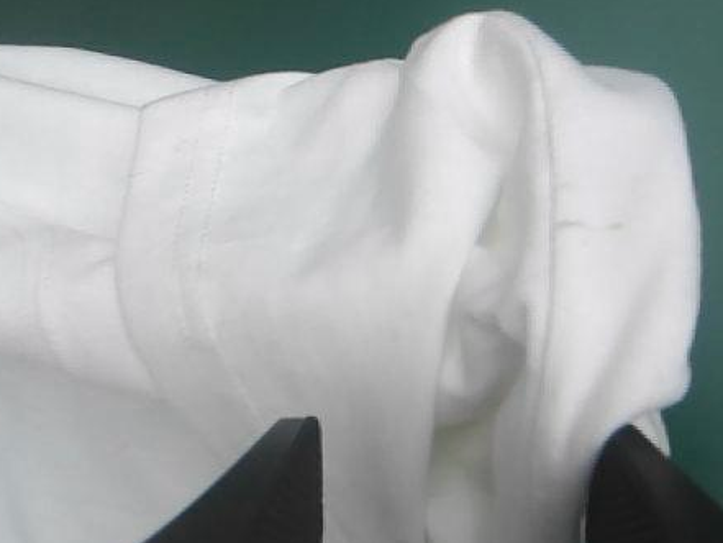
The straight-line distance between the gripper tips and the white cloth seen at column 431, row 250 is 3.5 cm.
